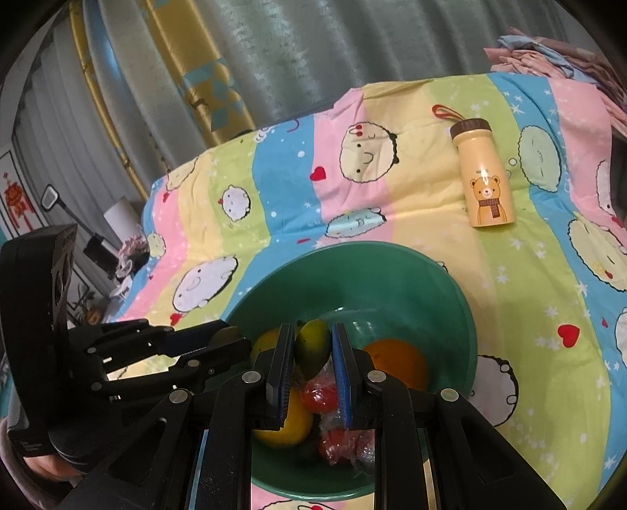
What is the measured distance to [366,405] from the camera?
68 mm

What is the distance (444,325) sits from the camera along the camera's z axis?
157mm

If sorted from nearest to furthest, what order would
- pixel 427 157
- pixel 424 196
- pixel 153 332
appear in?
1. pixel 153 332
2. pixel 427 157
3. pixel 424 196

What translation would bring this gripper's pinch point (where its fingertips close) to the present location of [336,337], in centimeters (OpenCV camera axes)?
(1.0, -0.6, -2.5)

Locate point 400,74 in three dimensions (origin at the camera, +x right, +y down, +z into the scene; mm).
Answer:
(290, -630, 558)

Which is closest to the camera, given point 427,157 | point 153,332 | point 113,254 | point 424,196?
point 153,332

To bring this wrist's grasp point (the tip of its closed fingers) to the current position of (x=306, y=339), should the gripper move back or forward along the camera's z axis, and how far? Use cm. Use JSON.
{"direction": "back", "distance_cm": 2.0}

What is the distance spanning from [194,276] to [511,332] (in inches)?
21.12

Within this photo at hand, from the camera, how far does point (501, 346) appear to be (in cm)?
15.4

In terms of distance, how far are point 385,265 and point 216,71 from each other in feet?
3.057

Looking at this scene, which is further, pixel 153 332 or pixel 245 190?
pixel 245 190

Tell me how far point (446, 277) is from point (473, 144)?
0.690ft

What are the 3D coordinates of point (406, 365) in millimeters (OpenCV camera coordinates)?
(64, 64, 143)

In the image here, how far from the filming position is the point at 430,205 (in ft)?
1.104

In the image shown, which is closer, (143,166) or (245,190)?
(245,190)

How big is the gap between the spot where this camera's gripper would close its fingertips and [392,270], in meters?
0.105

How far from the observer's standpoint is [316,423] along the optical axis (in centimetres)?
16.7

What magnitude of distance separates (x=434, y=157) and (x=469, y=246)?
14.0 cm

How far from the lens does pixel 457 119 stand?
249 millimetres

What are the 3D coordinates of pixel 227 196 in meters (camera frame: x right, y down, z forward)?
(-0.173, -0.148, 0.462)

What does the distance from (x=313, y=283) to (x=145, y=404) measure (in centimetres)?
18.9

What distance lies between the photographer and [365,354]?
0.309ft

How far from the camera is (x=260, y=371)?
0.079 metres

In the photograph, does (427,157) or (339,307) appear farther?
(427,157)

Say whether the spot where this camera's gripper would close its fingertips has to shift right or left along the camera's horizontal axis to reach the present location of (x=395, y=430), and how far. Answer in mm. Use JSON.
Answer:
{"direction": "right", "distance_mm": 21}

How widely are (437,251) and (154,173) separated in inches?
44.51

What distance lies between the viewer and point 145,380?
0.093 meters
